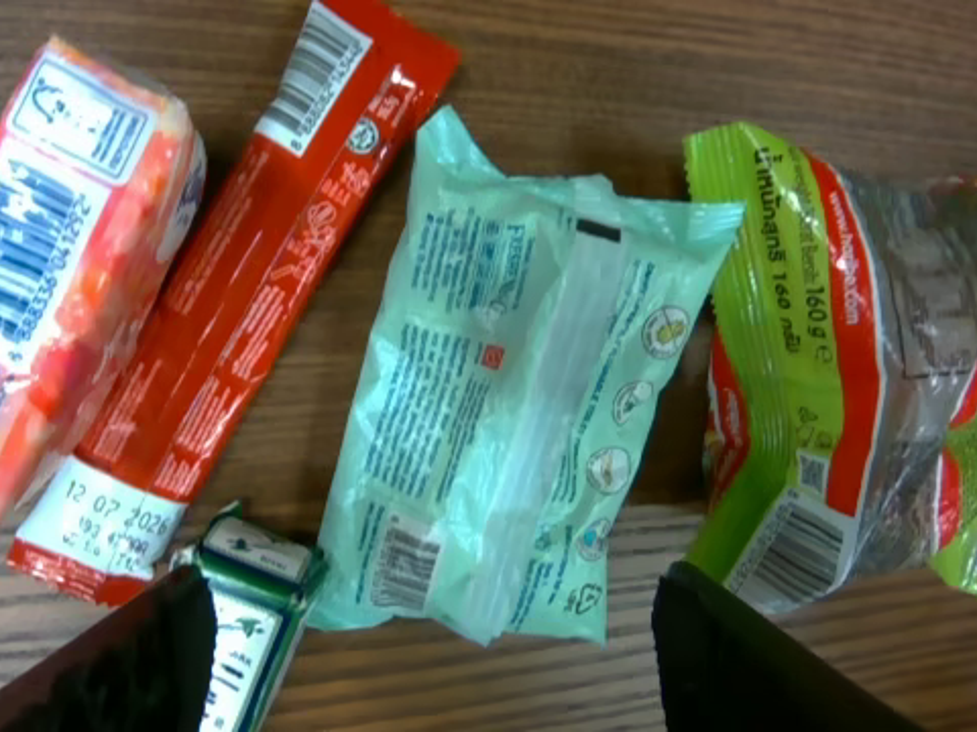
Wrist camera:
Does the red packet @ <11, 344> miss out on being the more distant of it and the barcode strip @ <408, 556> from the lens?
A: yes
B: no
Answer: A: yes
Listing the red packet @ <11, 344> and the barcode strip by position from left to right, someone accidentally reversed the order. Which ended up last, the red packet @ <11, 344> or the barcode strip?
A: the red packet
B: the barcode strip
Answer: A: the red packet
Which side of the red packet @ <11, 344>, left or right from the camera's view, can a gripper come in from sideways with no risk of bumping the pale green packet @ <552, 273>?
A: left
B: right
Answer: A: left
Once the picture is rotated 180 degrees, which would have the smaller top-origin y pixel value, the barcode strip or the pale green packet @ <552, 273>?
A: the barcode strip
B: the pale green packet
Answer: A: the barcode strip
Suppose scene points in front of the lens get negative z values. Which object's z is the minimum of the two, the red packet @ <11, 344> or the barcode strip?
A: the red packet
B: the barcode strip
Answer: B: the barcode strip
